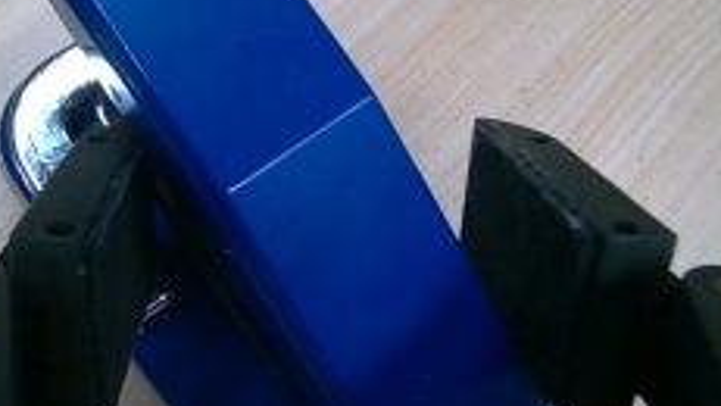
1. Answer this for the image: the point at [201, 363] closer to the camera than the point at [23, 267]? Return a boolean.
false
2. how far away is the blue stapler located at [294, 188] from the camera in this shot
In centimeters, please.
7.3
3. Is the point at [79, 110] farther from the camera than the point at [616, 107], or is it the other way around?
point at [616, 107]
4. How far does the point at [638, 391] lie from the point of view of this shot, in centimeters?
8.1
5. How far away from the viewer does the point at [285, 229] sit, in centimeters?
7.3
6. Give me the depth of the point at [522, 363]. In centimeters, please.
8.6
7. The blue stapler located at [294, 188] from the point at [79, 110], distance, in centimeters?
5.7
